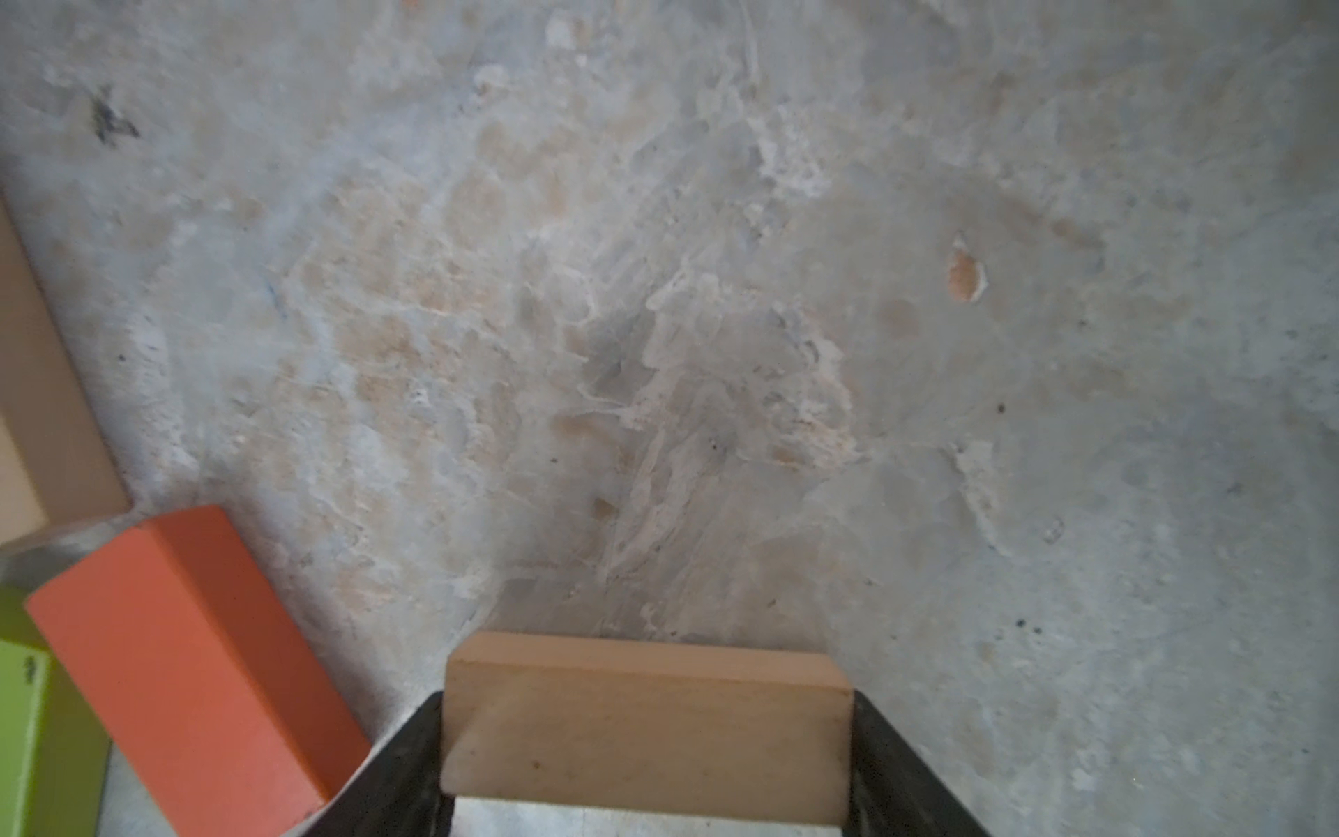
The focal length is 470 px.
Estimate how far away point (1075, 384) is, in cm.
9.8
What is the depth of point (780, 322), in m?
0.097
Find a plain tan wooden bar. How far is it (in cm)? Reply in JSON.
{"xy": [699, 730], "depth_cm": 8.4}
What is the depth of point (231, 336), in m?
0.097
